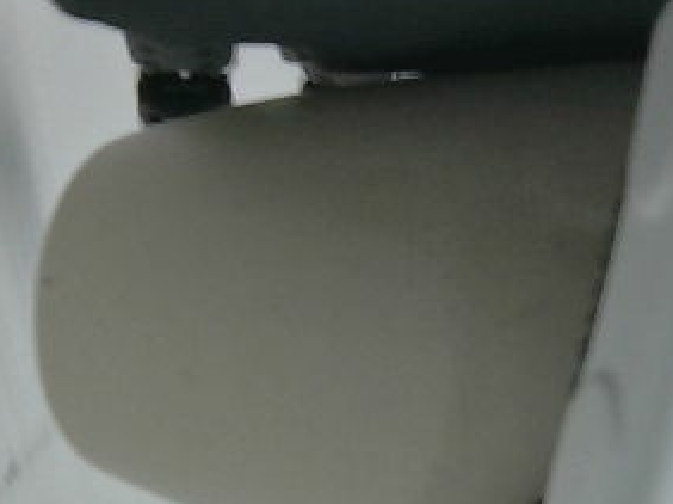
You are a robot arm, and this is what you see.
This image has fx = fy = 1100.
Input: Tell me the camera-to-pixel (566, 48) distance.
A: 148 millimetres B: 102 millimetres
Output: B
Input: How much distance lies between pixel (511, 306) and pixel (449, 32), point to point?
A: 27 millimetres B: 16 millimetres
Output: A
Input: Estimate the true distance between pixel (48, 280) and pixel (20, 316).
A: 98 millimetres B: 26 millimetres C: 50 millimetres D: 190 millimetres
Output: D
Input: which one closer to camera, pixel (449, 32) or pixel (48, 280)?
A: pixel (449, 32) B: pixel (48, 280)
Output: A
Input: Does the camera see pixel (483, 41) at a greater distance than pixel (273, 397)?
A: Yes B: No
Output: B
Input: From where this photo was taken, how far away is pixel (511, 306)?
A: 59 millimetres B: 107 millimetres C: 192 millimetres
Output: B
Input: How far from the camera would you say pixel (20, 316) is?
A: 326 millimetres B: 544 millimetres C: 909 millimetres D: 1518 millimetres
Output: A
